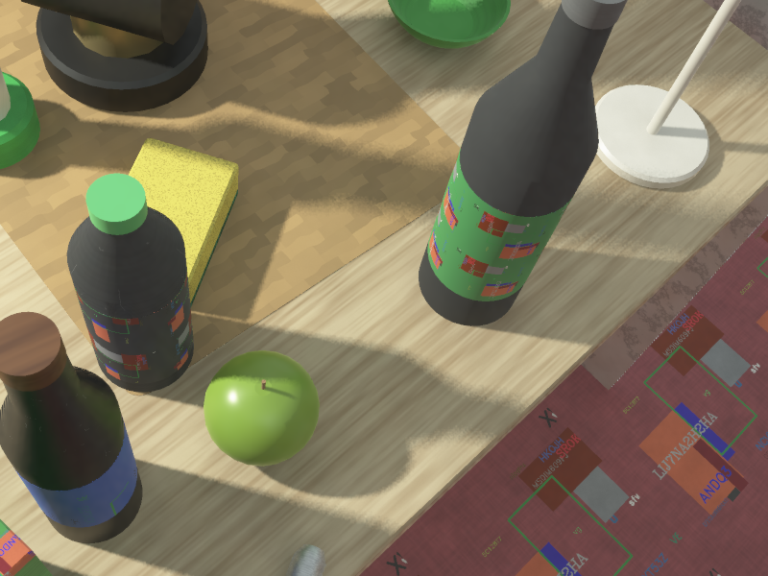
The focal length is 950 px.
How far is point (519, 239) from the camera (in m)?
0.59
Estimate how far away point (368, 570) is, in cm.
131.2
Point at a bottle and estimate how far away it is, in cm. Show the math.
Position in the image: (517, 170)
Opposite edges: (465, 135), (583, 176)
Apparent size = sqrt((583 - 465)^2 + (176 - 135)^2) = 125 px
True size ≈ 7.2 cm
Depth = focal length * true size / apparent size = 950 * 7.2 / 125 = 54.7 cm
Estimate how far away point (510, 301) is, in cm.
68.4
